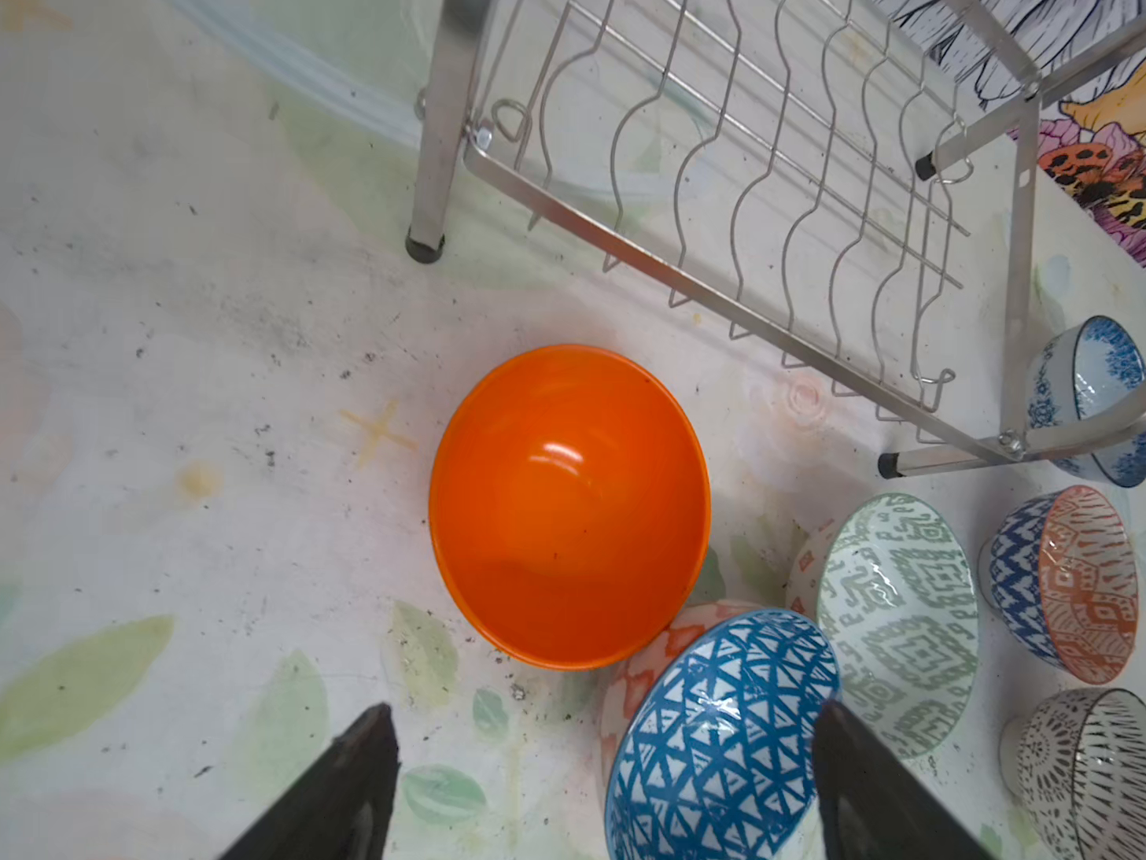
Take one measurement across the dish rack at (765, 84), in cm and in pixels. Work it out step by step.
Real size ≈ 34.0 cm
Opposite edges: (894, 29), (894, 476)
Apparent size = 476 − 29 = 447 px
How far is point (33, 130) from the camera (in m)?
0.188
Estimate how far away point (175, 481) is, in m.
0.193
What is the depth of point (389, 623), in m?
0.218
